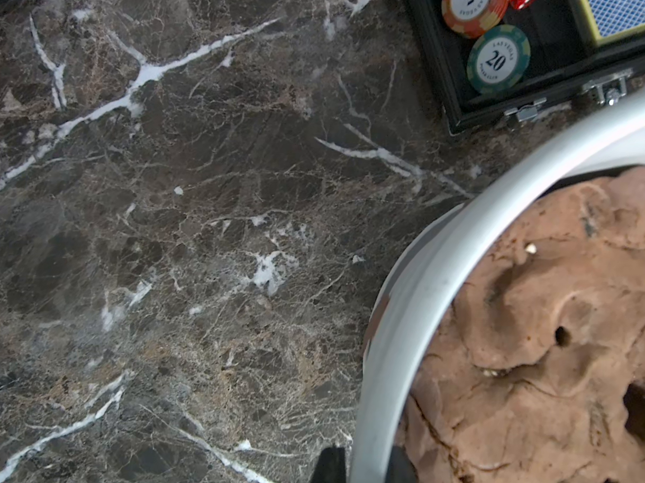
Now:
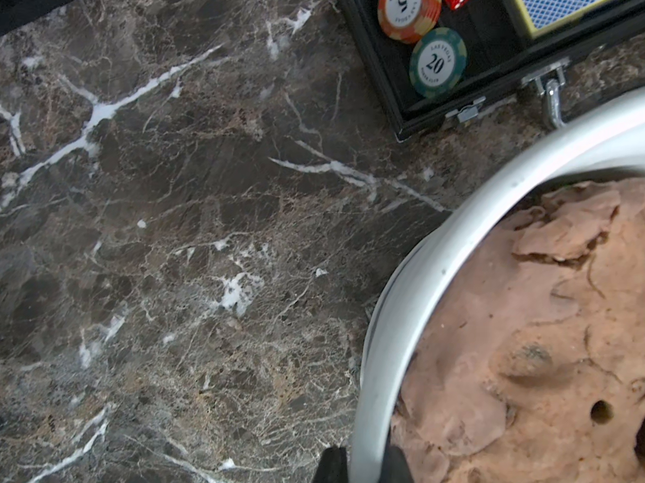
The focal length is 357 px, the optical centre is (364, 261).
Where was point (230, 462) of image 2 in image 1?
[247, 443]
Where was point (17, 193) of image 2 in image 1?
[53, 146]
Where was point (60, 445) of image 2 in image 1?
[72, 408]
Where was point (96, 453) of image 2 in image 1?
[108, 420]
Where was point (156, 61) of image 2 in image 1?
[209, 27]
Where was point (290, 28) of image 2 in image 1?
[348, 10]
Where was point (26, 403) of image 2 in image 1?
[40, 362]
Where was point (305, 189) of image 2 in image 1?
[349, 174]
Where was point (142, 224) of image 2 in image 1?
[179, 191]
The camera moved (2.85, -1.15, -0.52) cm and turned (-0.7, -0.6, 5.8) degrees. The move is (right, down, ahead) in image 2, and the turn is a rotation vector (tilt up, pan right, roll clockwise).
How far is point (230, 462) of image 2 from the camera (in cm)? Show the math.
In image 1: (247, 443)
Lens distortion: small, but non-square pixels can throw off triangulation
Depth: about 25.1 cm
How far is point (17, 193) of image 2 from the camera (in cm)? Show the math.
In image 1: (53, 146)
Lens distortion: small, but non-square pixels can throw off triangulation
Depth: about 26.6 cm
